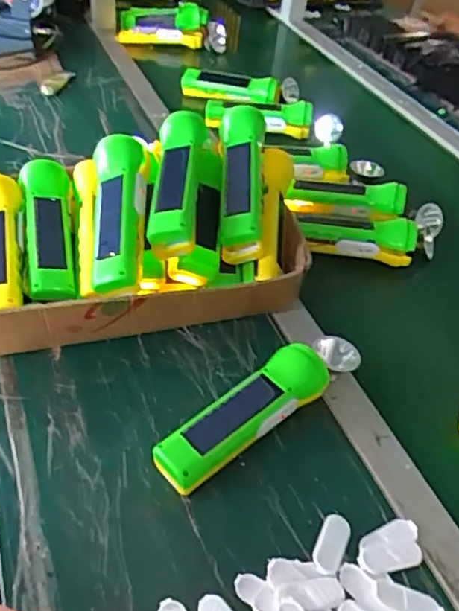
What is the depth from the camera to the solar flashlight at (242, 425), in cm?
49.2
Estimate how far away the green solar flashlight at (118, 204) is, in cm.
54.2
